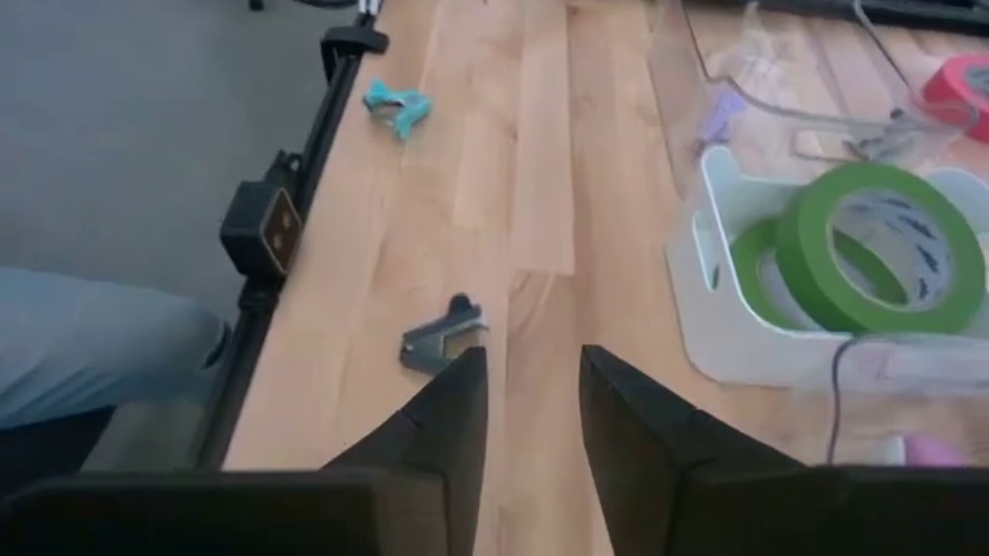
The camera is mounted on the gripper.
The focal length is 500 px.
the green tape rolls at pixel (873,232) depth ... 34.2 centimeters.
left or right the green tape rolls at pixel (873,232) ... Right.
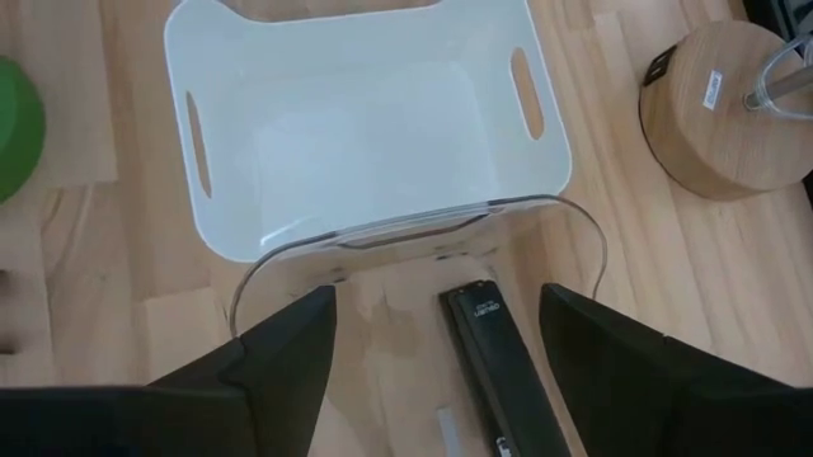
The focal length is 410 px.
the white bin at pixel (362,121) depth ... 28.7 centimeters.
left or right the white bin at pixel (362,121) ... Left.
